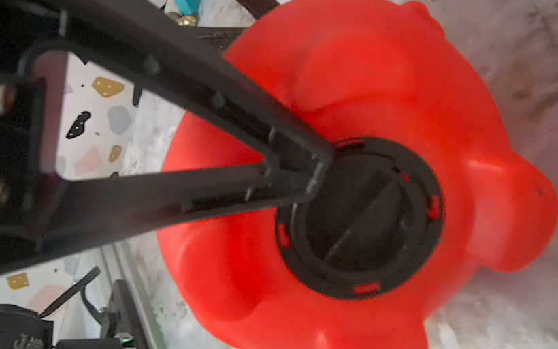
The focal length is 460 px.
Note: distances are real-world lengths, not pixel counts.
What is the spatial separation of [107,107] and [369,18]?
1.915 ft

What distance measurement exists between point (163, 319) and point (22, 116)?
0.344 meters

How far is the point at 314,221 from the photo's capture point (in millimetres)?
115

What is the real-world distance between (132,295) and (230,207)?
1.321 ft

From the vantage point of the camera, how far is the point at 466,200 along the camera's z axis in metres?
0.114

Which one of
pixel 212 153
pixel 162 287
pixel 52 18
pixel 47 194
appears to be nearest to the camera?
pixel 52 18

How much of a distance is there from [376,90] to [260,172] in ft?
0.106

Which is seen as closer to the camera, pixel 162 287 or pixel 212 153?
pixel 212 153

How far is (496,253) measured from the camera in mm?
115

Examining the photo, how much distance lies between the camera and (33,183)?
0.089 meters

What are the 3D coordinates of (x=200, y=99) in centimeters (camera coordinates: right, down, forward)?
(-1.5, -1.4, 8.7)

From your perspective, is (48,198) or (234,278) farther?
(234,278)

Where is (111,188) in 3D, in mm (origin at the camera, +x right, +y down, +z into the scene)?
(-38, 3, 103)

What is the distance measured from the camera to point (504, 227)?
0.112 m

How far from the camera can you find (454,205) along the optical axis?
0.374ft

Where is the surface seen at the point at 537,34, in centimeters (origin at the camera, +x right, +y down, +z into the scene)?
(9.1, -4.6, 15.8)

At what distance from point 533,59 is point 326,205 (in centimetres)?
10.0

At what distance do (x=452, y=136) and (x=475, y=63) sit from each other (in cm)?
8.1

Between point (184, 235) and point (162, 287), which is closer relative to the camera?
point (184, 235)

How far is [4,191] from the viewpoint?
0.283ft

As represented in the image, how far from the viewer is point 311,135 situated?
100 mm

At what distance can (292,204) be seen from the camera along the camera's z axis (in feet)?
0.370

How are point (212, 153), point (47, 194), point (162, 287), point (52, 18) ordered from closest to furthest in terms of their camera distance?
point (52, 18), point (47, 194), point (212, 153), point (162, 287)
